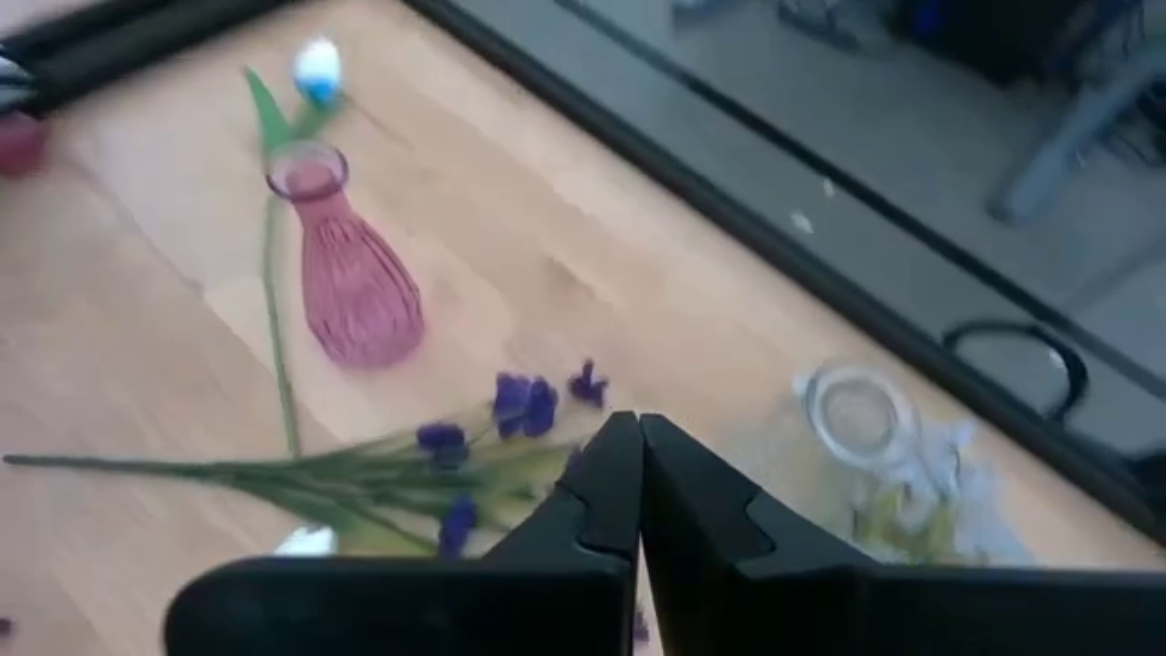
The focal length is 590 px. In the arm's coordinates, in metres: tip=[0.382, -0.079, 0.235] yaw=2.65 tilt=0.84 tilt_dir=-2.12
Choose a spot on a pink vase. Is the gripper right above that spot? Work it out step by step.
Pink vase: at (361, 299)
Going straight down, the gripper lands at: (577, 570)
Error right in the picture ≈ -0.125 m
Error up in the picture ≈ 0.133 m
Picture right, in the arm's axes = (cos(yaw), sin(yaw)) = (cos(2.65), sin(2.65)) = (-0.882, 0.472)
Picture up, in the arm's axes = (-sin(yaw), cos(yaw)) = (-0.472, -0.882)
Move = error right × picture right + error up × picture up = -0.125 × (-0.882, 0.472) + 0.133 × (-0.472, -0.882) = (0.047, -0.176) m
Target = tip + move = (0.382, -0.079) + (0.047, -0.176) = (0.429, -0.255) m
Length of the move = √(0.047² + (-0.176)²) = 0.182 m
Lined up (within 0.02 m)? 0.182 ≥ 0.02, so no
